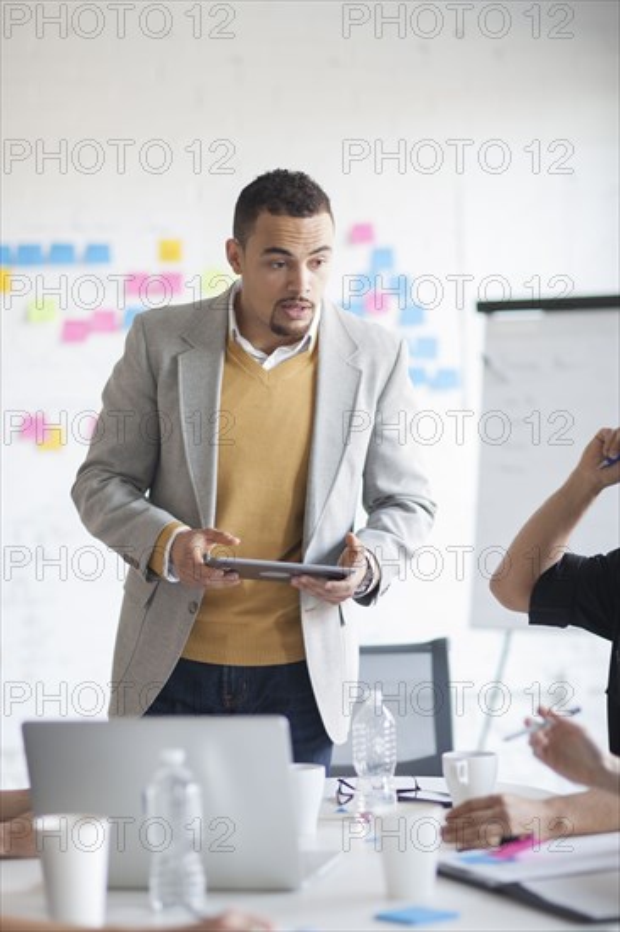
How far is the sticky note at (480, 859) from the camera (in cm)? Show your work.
Edges: (460, 860), (500, 860)
Real size: about 5.1 cm
Apparent size = 500 - 460 = 40 px
Focal length: about 2020 px
Depth = focal length * real size / apparent size = 2020 * 5.1 / 40 = 257.6 cm
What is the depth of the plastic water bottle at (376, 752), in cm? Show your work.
Edges: (371, 689), (377, 813)
Real size: about 18.5 cm
Apparent size = sqrt((377 - 371)^2 + (813 - 689)^2) = 124 px
Depth = focal length * real size / apparent size = 2020 * 18.5 / 124 = 301.4 cm
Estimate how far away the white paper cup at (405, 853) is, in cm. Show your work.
Edges: (408, 804), (408, 902)
Real size: about 11.7 cm
Apparent size = 902 - 804 = 98 px
Depth = focal length * real size / apparent size = 2020 * 11.7 / 98 = 241.2 cm
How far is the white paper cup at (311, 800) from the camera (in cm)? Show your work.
Edges: (303, 764), (313, 837)
Real size: about 9.9 cm
Apparent size = sqrt((313 - 303)^2 + (837 - 764)^2) = 74 px
Depth = focal length * real size / apparent size = 2020 * 9.9 / 74 = 270.2 cm
